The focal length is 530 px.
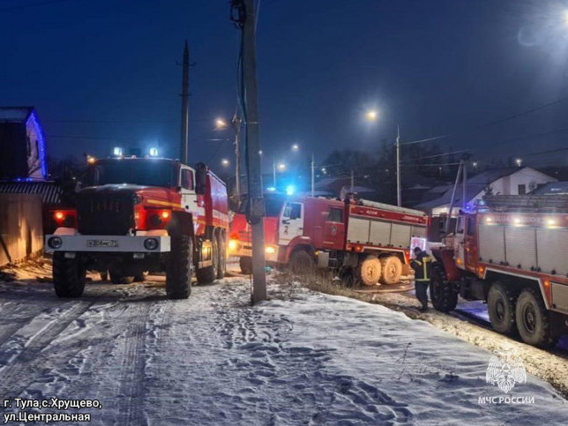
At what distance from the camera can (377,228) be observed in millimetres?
20422

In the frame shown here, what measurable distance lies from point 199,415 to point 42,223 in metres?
16.9

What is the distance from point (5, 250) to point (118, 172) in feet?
18.3

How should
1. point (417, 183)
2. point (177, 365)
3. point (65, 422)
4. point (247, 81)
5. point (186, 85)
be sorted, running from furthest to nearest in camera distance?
point (417, 183), point (186, 85), point (247, 81), point (177, 365), point (65, 422)

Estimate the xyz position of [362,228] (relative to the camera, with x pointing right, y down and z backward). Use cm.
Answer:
(290, 59, -1981)

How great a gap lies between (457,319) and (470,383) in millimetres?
8420

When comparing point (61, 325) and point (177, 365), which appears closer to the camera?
point (177, 365)

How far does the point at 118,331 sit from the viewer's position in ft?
25.2

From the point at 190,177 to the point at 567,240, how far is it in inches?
308

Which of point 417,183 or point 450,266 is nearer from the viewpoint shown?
point 450,266

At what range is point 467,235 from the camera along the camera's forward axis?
13.5 meters

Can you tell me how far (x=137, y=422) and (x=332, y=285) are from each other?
960cm

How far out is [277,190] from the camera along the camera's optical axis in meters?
19.6

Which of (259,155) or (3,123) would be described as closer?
(259,155)

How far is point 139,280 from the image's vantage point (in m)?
14.7

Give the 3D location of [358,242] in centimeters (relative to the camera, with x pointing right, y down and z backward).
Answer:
(274, 110, -1964)

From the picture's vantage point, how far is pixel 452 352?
6375 mm

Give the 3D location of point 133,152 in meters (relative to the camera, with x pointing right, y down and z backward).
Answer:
(-3.42, -1.38, -12.12)

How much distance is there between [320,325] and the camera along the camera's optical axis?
7832mm

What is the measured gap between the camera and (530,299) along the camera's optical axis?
402 inches

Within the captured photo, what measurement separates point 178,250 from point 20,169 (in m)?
32.1

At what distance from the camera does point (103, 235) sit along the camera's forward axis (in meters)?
10.1

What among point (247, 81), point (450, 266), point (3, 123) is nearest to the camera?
point (247, 81)
